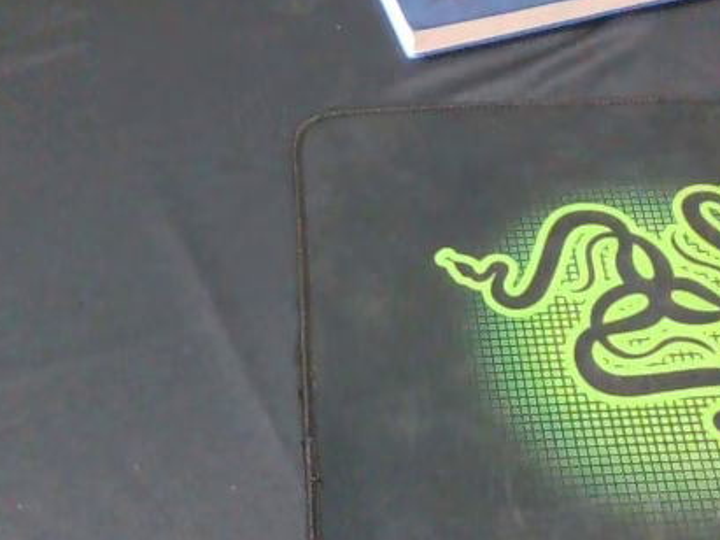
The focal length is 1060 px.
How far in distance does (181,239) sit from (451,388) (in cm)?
12.5

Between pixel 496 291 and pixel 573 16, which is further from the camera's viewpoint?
pixel 573 16

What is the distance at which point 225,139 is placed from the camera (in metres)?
0.46

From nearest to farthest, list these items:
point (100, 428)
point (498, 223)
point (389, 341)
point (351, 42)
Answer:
1. point (100, 428)
2. point (389, 341)
3. point (498, 223)
4. point (351, 42)

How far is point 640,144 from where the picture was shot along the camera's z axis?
46.4 centimetres

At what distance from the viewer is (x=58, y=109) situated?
1.528ft

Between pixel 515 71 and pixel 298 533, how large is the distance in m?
0.24

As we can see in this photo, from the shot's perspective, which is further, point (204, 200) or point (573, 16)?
point (573, 16)

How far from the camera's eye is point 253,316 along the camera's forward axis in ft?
1.33

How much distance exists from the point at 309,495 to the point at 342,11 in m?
0.24

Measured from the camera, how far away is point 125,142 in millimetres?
456

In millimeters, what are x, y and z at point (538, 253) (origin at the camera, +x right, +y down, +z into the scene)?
(71, -7, 428)

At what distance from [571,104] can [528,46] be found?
0.04 m

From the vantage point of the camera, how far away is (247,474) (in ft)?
1.21

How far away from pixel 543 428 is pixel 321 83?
190 millimetres

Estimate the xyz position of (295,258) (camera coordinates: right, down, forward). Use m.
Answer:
(-0.026, -0.005, 0.423)

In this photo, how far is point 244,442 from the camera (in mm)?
375

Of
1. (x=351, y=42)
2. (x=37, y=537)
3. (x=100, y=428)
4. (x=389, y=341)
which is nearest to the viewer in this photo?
(x=37, y=537)

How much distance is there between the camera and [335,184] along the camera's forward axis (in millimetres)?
445

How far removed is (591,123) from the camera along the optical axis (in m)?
0.47

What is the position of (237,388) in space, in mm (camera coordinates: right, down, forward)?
(-45, 44, 388)

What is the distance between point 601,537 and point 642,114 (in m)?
0.20
